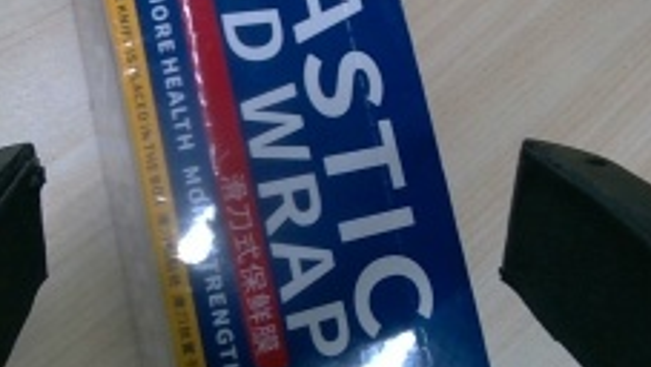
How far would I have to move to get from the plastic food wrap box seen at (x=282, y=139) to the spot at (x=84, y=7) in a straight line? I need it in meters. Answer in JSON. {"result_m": 0.062}
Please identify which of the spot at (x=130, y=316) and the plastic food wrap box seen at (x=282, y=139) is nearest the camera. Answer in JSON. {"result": "plastic food wrap box seen at (x=282, y=139)"}
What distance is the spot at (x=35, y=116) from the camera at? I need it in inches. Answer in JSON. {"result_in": 5.2}
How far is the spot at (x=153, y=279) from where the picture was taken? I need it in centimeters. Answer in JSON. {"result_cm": 9.5}
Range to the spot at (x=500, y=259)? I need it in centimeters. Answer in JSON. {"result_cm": 17.5}
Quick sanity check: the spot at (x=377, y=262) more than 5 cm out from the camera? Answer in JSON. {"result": true}
